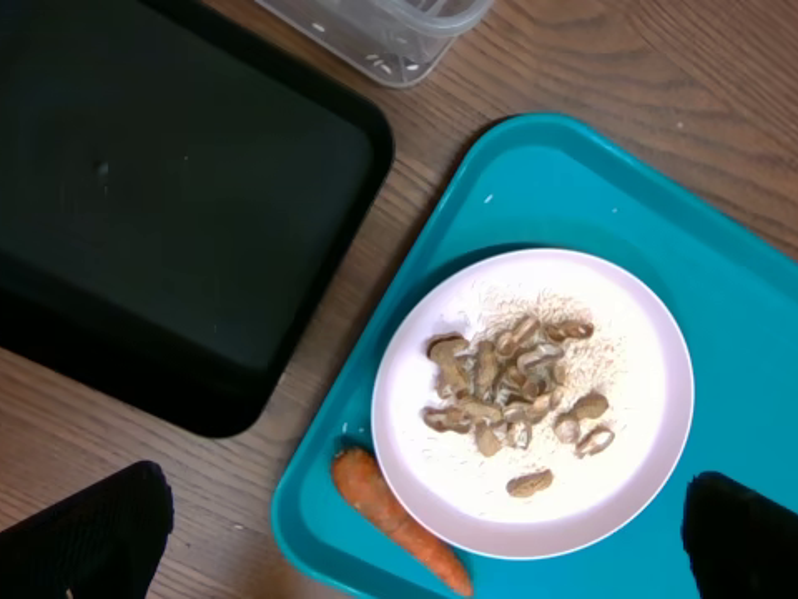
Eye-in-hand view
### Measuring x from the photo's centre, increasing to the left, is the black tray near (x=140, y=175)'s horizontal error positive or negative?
Positive.

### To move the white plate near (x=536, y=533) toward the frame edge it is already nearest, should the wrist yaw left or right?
Left.

